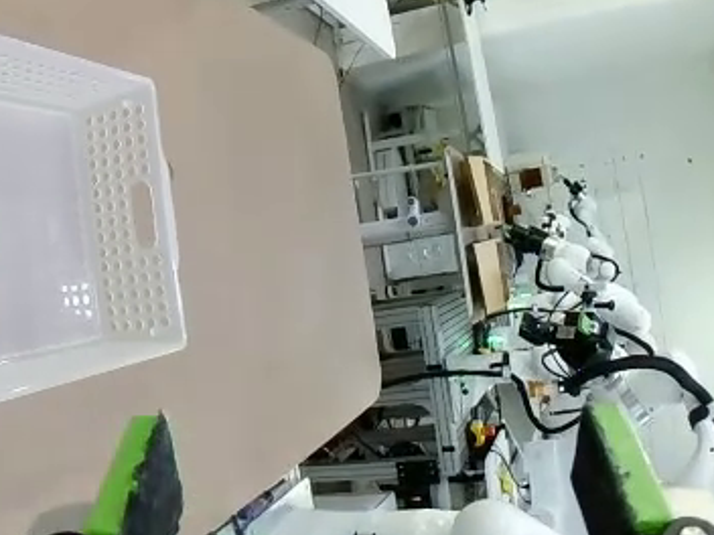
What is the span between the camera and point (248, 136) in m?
0.848

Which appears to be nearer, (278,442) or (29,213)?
(29,213)

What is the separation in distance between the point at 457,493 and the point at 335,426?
1847mm

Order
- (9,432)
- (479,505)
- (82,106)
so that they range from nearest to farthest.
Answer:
1. (9,432)
2. (82,106)
3. (479,505)

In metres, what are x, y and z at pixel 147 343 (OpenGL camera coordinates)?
(-0.160, -0.060, -0.547)

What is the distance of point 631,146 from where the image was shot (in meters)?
4.755

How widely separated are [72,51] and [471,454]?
2.315m

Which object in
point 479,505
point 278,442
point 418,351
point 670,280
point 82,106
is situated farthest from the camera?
point 670,280

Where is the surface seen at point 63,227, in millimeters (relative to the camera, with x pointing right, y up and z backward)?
(-223, 27, -530)

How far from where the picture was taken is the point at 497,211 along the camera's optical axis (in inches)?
104.85

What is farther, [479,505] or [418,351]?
[418,351]

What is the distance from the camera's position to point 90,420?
53.0 centimetres

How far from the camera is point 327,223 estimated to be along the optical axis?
1059 mm

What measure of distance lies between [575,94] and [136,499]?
5.118m

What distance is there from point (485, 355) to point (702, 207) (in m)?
2.879

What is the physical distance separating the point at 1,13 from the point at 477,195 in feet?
6.715

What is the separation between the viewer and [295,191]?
0.956 metres

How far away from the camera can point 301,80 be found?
1027 millimetres

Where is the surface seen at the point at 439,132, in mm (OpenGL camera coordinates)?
(462, 753, -4065)

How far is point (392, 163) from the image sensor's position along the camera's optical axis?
165.32 inches

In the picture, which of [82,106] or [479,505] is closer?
[82,106]

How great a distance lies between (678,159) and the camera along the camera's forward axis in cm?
465.9

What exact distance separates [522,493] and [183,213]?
2.324 metres
